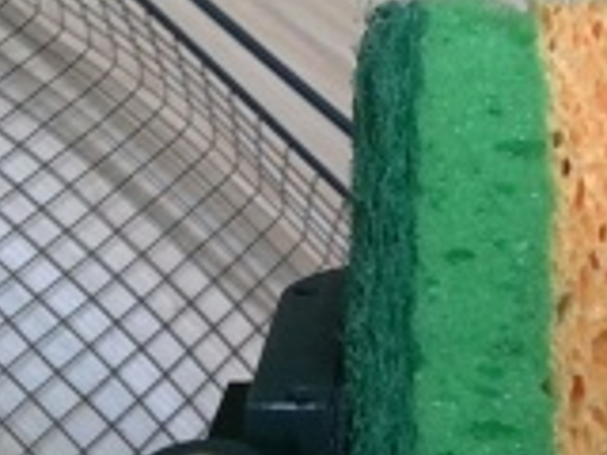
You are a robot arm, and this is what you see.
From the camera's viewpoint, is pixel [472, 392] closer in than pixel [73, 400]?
yep
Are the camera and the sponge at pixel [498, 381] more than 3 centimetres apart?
yep
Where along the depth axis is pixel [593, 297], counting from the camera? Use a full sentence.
The distance from the camera to pixel [593, 297] comes out to 6.9 centimetres.
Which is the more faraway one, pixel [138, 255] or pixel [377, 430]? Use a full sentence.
Between pixel [377, 430] and pixel [138, 255], the one that lies farther from the camera is pixel [138, 255].
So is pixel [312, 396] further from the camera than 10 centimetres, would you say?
nope
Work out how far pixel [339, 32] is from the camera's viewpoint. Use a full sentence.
The scene depth at pixel [339, 32] is 38.4 centimetres.
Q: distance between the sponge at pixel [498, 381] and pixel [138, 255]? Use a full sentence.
From the sponge at pixel [498, 381] to pixel [138, 255] it is 26.7 centimetres.
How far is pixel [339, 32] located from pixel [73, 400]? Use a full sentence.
distance from pixel [339, 32] to pixel [73, 400] is roughly 19.9 centimetres
